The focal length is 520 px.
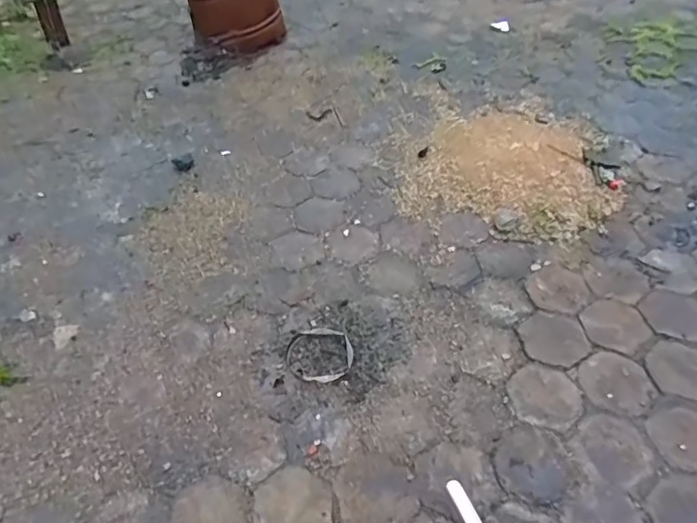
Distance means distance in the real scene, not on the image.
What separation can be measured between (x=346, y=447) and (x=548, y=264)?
1.15 m

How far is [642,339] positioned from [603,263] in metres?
0.39

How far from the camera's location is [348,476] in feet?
5.07

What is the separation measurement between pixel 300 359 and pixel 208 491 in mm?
513

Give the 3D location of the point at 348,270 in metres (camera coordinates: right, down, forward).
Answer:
(-0.003, 0.036, 2.175)

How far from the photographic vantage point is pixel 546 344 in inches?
74.34

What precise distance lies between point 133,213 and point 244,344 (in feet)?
3.35

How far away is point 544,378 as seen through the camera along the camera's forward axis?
1787mm

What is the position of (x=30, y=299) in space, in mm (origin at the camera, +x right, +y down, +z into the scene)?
(-1329, 158, 2129)

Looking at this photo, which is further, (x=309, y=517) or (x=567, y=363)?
(x=567, y=363)

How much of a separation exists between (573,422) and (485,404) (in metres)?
0.27

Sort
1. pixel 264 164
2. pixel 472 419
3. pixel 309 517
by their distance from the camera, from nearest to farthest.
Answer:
pixel 309 517
pixel 472 419
pixel 264 164

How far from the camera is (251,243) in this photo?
7.614 feet

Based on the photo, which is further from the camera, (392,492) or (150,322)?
(150,322)

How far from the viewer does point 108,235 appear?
7.754ft

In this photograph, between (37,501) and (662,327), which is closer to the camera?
(37,501)

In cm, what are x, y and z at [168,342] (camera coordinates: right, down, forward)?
(-67.3, 30.3, 191.7)

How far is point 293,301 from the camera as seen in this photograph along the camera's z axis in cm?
203.0

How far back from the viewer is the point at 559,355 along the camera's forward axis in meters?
1.84

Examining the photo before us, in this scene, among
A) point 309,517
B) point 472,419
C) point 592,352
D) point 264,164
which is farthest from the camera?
point 264,164

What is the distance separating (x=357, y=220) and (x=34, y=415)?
1.47 meters

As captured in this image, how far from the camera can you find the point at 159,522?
1468 mm

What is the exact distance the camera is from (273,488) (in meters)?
1.52
